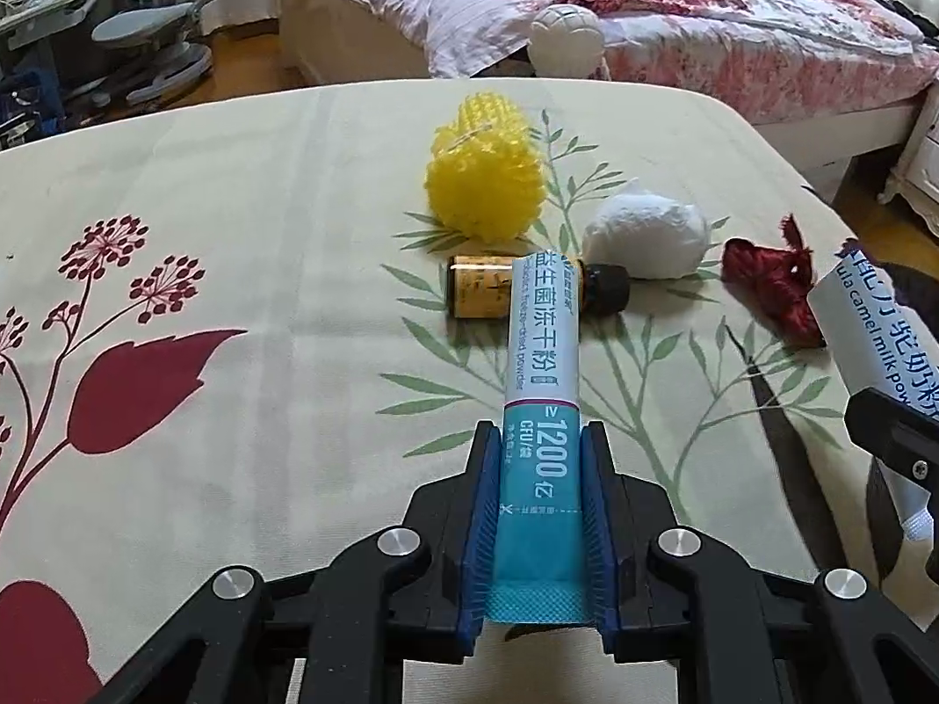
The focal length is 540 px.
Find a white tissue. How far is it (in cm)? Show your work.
Location: (660, 236)
Edges: (594, 217), (704, 254)
Apparent span = √((704 - 594)² + (254 - 217)²) = 116 px
Real span ≈ 5.1 cm
Distance = focal length · real span / apparent span = 540 · 5.1 / 116 = 23.7 cm
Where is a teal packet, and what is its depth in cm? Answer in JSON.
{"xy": [538, 566], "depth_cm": 10.3}
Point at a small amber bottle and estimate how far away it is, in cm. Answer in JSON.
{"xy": [479, 280], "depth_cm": 19.8}
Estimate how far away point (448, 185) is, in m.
0.228
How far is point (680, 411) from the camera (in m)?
0.194
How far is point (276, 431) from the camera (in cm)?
16.5
